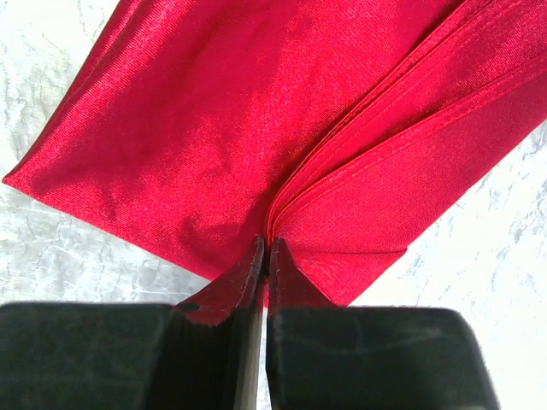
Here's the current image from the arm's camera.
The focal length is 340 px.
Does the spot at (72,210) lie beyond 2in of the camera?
Yes
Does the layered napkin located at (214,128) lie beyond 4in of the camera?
Yes
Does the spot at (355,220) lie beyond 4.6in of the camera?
Yes
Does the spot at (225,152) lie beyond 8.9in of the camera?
No
